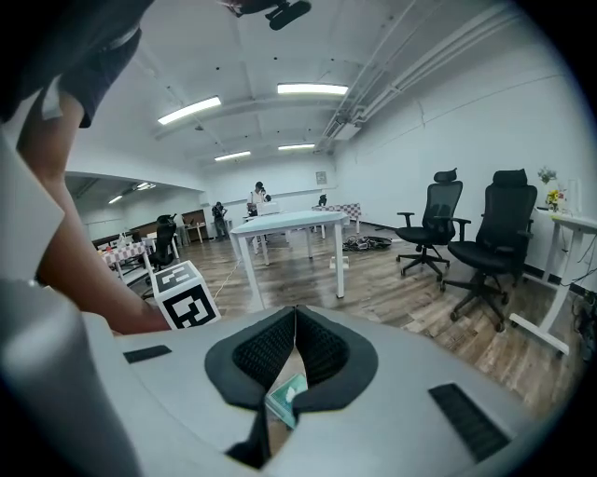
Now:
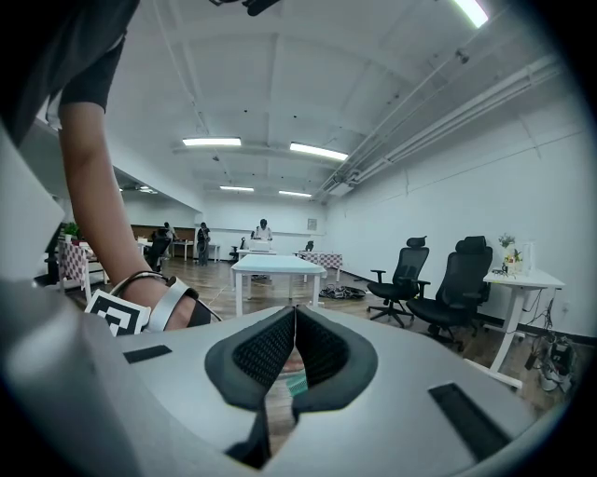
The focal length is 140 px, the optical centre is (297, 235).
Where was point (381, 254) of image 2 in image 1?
[403, 197]
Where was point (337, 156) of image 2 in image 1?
[335, 90]
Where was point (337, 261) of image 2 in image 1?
[355, 211]
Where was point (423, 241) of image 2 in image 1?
[453, 175]
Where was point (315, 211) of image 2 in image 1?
[322, 163]
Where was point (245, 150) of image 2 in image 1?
[230, 110]
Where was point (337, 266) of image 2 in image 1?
[355, 217]
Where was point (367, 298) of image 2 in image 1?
[395, 247]
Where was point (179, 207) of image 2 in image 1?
[182, 192]
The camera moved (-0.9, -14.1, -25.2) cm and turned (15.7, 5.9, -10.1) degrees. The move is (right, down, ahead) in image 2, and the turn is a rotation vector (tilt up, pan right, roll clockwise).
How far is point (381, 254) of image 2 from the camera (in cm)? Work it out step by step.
In image 1: (403, 197)
Lens distortion: too large to triangulate
Depth by eye ≈ 311.0 cm
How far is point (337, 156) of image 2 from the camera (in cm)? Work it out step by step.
In image 1: (335, 90)
Lens distortion: too large to triangulate
Depth by eye ≈ 261.9 cm
